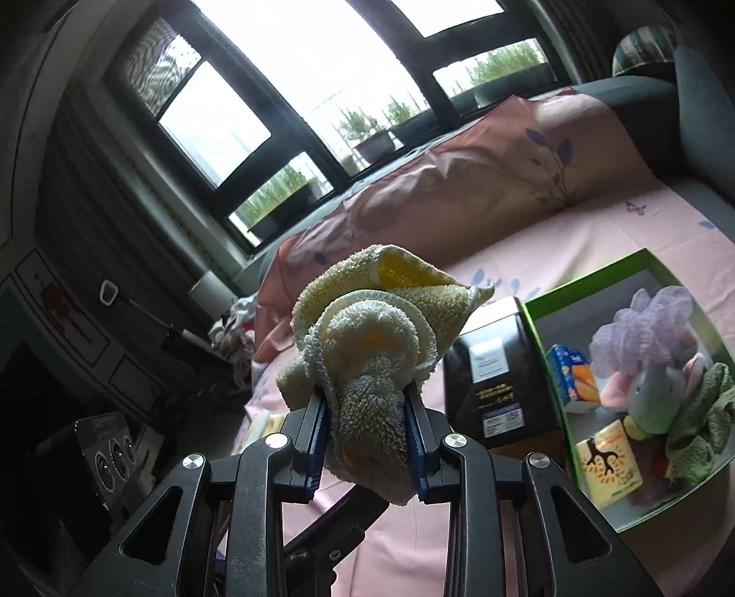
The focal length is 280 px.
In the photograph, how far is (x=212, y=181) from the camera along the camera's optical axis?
3.993 feet

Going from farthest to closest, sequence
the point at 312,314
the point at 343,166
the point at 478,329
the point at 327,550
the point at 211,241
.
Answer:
the point at 211,241, the point at 343,166, the point at 478,329, the point at 312,314, the point at 327,550

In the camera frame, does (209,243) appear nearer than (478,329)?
No

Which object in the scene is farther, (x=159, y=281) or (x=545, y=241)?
(x=159, y=281)

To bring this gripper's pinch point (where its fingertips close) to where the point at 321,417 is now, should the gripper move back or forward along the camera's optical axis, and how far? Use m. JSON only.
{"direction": "back", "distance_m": 0.038}

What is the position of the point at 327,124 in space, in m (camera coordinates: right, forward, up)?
(-0.173, 1.075, 0.866)

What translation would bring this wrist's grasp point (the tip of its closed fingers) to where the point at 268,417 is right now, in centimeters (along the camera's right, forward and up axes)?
(-17.7, 34.6, -15.1)

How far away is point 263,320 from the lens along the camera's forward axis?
2.540ft

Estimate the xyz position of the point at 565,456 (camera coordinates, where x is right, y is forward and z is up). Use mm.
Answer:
(171, 174, -121)

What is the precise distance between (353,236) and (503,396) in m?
0.53

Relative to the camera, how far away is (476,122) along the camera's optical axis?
1.583 feet

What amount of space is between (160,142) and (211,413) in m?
1.75

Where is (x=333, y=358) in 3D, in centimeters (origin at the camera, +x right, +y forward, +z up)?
(-1.2, 10.4, -1.6)

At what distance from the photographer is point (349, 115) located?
3.460 feet

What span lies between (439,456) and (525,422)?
0.422 ft

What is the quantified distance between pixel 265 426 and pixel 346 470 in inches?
16.86

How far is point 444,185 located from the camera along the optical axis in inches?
21.27

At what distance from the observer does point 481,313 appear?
10.44 inches

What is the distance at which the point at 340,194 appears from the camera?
4.026ft

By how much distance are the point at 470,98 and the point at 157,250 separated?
168.8 centimetres

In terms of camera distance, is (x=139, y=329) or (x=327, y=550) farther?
(x=139, y=329)

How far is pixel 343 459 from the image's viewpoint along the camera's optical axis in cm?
9.4

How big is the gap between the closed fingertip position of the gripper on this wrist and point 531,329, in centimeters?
17.4

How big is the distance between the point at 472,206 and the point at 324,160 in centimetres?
85.3

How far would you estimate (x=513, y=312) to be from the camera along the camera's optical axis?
238 millimetres

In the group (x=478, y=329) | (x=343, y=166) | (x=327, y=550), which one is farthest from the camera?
(x=343, y=166)

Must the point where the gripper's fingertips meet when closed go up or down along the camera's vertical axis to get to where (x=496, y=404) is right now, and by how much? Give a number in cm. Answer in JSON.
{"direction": "down", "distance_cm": 3.0}
